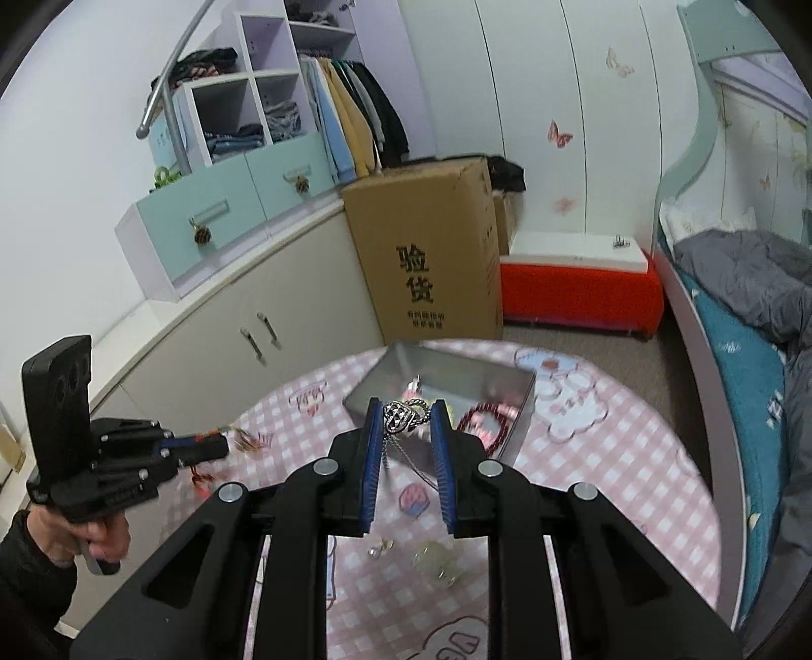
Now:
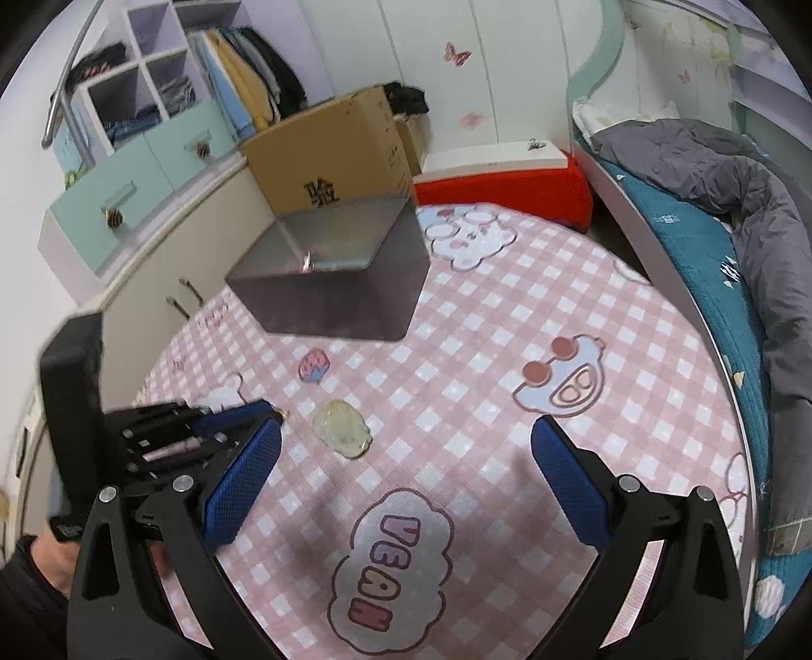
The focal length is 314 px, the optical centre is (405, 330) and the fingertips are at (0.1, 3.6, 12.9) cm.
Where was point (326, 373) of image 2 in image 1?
[425, 511]
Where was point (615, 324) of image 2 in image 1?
[660, 514]
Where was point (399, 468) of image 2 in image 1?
[474, 602]
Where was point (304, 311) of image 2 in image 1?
[408, 441]
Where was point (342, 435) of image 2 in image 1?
[432, 571]
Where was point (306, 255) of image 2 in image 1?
[415, 377]
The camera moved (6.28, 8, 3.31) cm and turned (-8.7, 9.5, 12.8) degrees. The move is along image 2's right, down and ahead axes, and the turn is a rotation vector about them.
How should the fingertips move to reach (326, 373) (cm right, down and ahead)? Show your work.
Match in image 1: (425, 511)
Lens distortion: too large to triangulate
Depth ≈ 22.0 cm
Right of the camera = (x - centre x) × depth / focal length = (326 - 405) × 22.0 / 314 = -5.5 cm
Down from the camera = (y - centre y) × depth / focal length = (373 - 330) × 22.0 / 314 = 3.0 cm
From the fingertips = (right, down, depth) - fingertips = (-5.5, 3.0, 22.0) - (0.1, 3.6, 12.9) = (-5.6, -0.6, 9.1) cm
If I closed now, would that point be between the fingertips? no
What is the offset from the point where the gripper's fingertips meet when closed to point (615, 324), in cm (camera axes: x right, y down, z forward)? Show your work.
Match in image 1: (660, 514)
Lens distortion: too large to triangulate
Depth ≈ 17.6 cm
Right of the camera ≈ 14.1 cm
Down from the camera ≈ -0.4 cm
From the fingertips = (right, down, depth) - fingertips = (14.1, -0.4, 17.6) - (0.1, 3.6, 12.9) = (14.0, -4.0, 4.7) cm
If I closed now, would that point be between the fingertips? no
